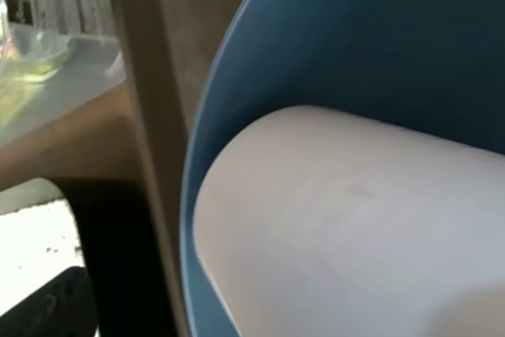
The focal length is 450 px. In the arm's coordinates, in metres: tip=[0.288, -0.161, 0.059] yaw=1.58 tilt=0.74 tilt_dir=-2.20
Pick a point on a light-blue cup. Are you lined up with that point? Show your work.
Light-blue cup: pixel (451, 13)
Where the gripper would land if lowered straight down: (343, 227)
Gap right in the image ≈ 0.033 m
Gap up in the image ≈ 0.065 m
Image right, in the arm's axes = (cos(yaw), sin(yaw)) = (cos(1.58), sin(1.58)) = (-0.009, 1.000)
Image up, in the arm's axes = (-sin(yaw), cos(yaw)) = (-1.000, -0.009)
Move = gap right × image right + gap up × image up = 0.033 × (-0.009, 1.000) + 0.065 × (-1.000, -0.009) = (-0.065, 0.032) m
New position = tip + move = (0.288, -0.161) + (-0.065, 0.032) = (0.223, -0.129) m
Length of the move = √((-0.065)² + 0.032²) = 0.072 m
Lined up (within 0.02 m)? 0.072 ≥ 0.02, so no
